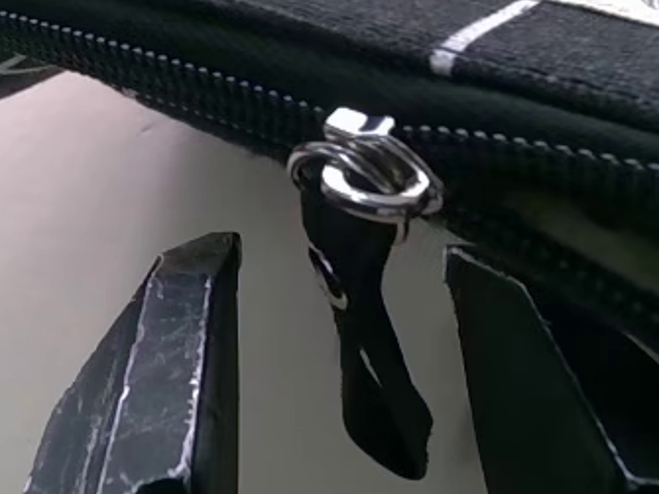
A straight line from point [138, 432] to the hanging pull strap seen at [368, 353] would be 3.2 centimetres long.
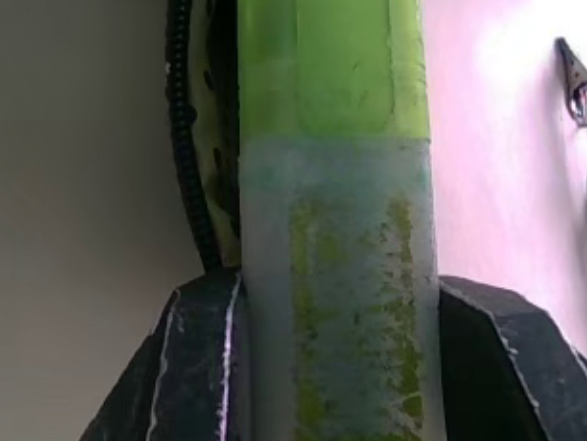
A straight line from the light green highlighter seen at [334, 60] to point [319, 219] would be 2.0 centimetres long.
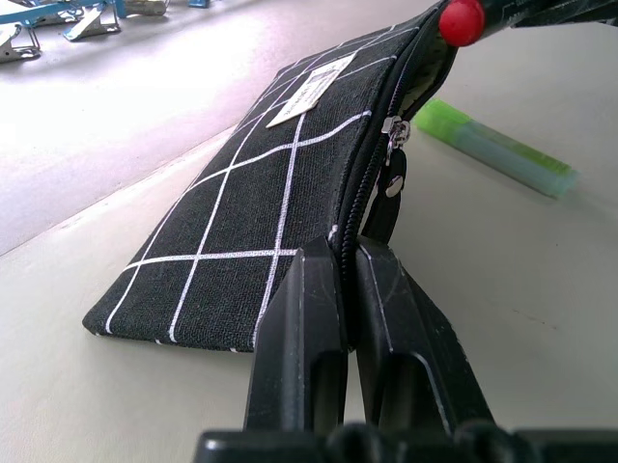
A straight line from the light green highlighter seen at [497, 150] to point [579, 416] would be 17.0 centimetres long.
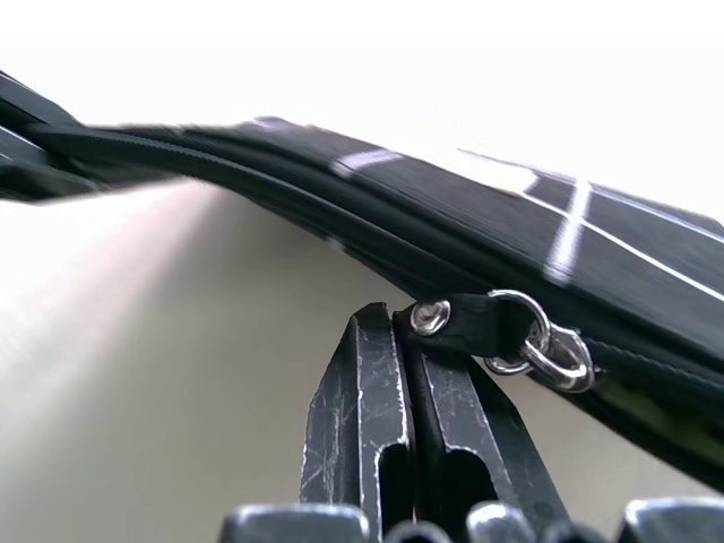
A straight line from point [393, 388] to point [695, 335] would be 4.9 centimetres long.
